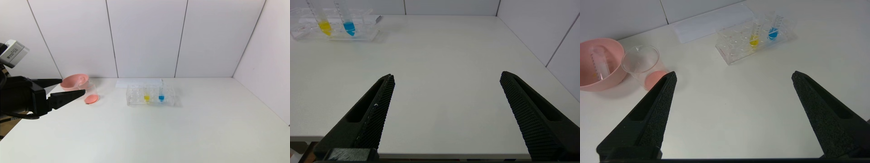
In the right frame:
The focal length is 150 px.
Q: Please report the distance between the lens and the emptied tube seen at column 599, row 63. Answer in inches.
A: approximately 15.0 in
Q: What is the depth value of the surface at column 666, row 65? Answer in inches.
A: approximately 17.4 in
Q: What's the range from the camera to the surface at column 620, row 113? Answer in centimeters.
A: approximately 37.0 cm
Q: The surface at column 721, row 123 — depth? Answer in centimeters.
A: approximately 36.3 cm
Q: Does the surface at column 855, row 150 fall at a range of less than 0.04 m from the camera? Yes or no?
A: no
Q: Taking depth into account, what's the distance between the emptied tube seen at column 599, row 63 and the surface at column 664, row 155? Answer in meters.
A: approximately 0.294 m
